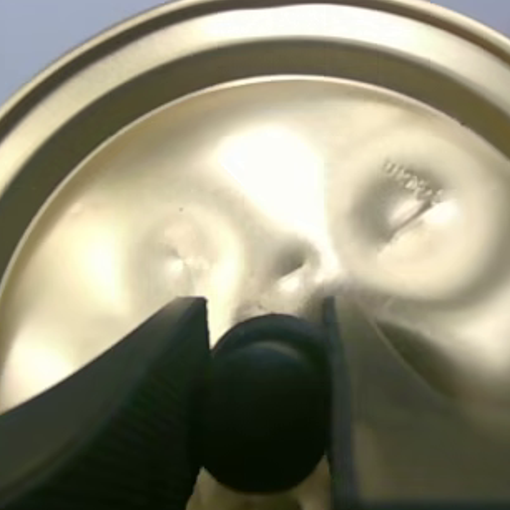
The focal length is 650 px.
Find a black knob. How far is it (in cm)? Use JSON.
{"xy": [261, 402], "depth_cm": 11.1}
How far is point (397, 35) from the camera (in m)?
0.139
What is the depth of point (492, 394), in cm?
13.2
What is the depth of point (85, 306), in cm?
14.3
